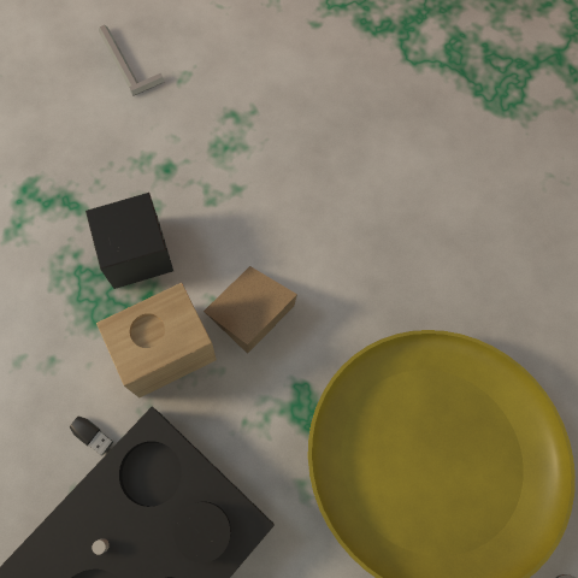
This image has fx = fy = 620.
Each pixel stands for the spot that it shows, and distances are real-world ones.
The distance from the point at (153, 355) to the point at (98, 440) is 0.082 m.
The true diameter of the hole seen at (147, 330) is 0.023 m.
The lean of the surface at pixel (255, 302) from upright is 56 degrees.
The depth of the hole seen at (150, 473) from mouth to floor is 0.010 m.
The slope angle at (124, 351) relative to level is 0 degrees.
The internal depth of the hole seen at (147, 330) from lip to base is 0.005 m.
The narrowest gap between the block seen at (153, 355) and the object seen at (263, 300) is 0.007 m.
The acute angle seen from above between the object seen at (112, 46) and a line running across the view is 61 degrees.
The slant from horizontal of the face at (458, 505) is 0 degrees.
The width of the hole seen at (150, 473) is 0.040 m.
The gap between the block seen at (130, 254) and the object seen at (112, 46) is 0.111 m.
